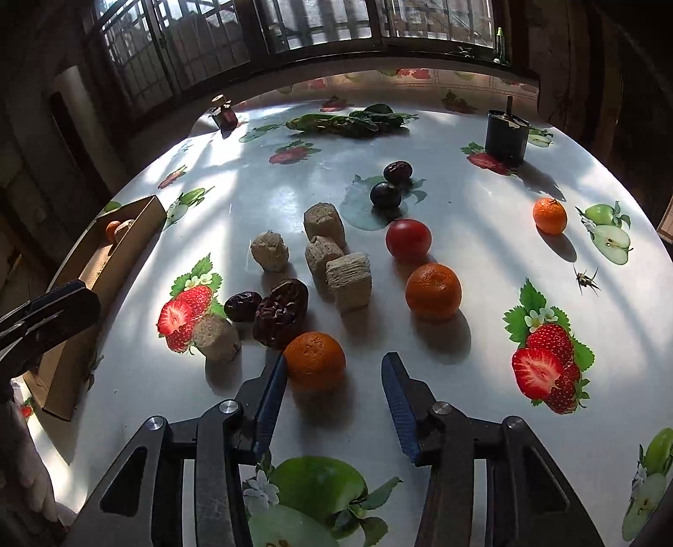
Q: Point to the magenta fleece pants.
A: I can't tell, because I don't see any magenta fleece pants.
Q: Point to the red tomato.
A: (408, 238)
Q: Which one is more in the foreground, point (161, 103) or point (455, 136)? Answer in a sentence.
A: Point (455, 136) is in front.
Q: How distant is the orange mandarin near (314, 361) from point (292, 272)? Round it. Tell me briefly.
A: About 9 cm apart.
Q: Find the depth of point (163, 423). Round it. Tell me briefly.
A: 6 cm from the camera.
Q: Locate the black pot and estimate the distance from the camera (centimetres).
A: (506, 136), 22 cm
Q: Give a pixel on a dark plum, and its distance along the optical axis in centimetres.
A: (385, 195), 20 cm
